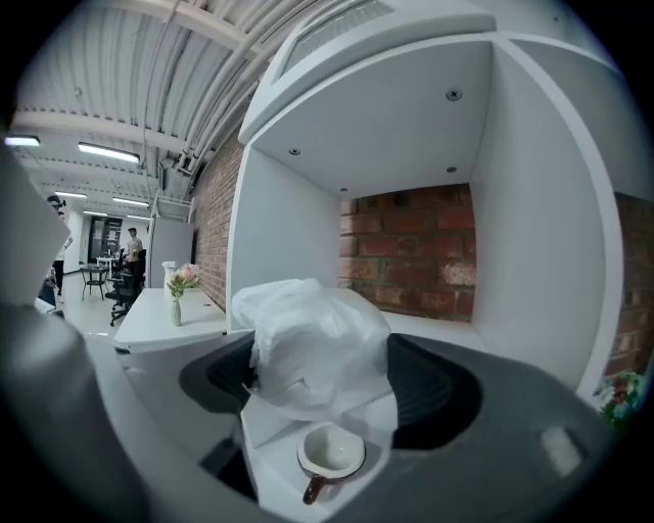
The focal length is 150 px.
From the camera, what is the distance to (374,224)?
0.371 metres

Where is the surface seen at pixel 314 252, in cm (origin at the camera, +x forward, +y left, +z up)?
(25.7, 1.9, 1.0)

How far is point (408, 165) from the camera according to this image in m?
0.184

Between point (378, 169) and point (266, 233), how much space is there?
0.183 metres

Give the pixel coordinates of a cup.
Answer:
(329, 457)

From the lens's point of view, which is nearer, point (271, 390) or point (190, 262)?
point (271, 390)

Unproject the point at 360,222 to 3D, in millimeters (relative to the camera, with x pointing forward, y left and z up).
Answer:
(395, -90, 96)

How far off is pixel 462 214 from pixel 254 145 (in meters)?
0.389

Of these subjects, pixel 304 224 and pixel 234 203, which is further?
pixel 304 224

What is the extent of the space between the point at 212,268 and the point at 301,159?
1.316 metres

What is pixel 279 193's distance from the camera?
197 millimetres

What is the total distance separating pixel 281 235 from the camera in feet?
0.669

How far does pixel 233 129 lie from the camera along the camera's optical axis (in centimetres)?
126.3

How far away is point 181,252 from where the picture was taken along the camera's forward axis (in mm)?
1450

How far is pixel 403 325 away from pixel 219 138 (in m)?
2.420

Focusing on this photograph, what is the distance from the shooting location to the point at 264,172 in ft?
0.579

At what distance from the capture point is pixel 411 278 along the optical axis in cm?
31.5

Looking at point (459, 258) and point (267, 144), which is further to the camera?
point (459, 258)
